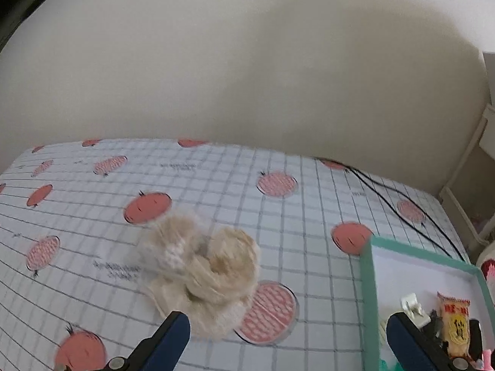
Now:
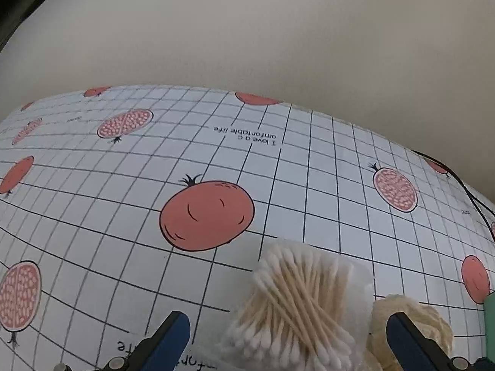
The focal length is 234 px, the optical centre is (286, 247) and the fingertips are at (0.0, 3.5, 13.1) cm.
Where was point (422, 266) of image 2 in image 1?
[282, 228]
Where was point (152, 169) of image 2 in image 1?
[123, 189]
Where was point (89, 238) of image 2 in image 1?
[88, 222]
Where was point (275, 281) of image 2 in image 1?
[162, 226]
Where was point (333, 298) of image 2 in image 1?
[184, 228]
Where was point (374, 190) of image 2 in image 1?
[255, 186]
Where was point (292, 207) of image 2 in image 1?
[192, 201]
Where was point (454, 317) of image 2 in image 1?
[313, 261]
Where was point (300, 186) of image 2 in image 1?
[200, 191]
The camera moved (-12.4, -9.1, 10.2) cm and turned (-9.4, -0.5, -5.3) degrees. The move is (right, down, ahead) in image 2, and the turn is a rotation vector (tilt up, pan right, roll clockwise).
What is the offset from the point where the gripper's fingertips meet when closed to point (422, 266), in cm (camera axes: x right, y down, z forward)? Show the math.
In image 1: (282, 228)
Lens distortion: too large to triangulate
Estimated depth ≈ 18.8 cm
Right of the camera ≈ 12.4 cm
Down from the camera ≈ 1.7 cm
Offset = (right, down, depth) - fingertips = (12.4, 1.7, 18.8) - (0.0, 3.5, 13.1) = (12.4, -1.8, 5.7) cm
Between the fingers? no
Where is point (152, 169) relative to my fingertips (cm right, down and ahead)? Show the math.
In image 1: (123, 189)
Lens distortion: too large to triangulate
Estimated depth ≈ 16.8 cm
Right of the camera ≈ -11.5 cm
Down from the camera ≈ -6.7 cm
Offset = (right, down, depth) - fingertips = (-11.5, -6.7, 16.8) - (0.0, 3.5, 13.1) = (-11.5, -10.2, 3.7) cm
Between the fingers? no
